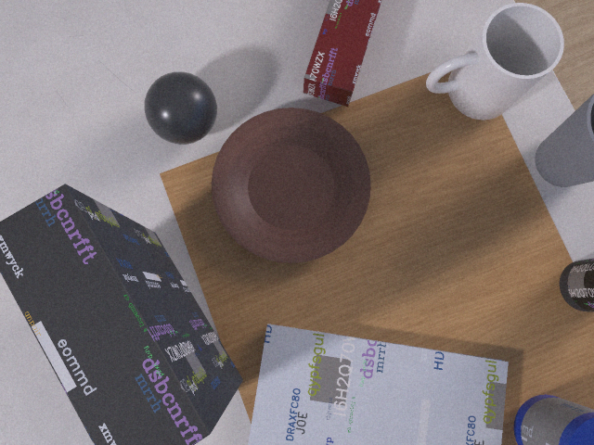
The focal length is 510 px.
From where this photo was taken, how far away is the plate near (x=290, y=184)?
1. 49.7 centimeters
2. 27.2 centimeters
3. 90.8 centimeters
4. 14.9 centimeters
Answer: 1
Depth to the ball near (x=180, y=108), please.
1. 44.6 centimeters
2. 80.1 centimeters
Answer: 1
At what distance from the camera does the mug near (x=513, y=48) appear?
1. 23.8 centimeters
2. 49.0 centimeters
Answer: 2
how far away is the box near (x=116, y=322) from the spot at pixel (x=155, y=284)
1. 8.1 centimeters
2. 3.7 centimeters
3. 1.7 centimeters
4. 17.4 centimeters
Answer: 1
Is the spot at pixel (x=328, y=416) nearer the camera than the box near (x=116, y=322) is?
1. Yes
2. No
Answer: 2
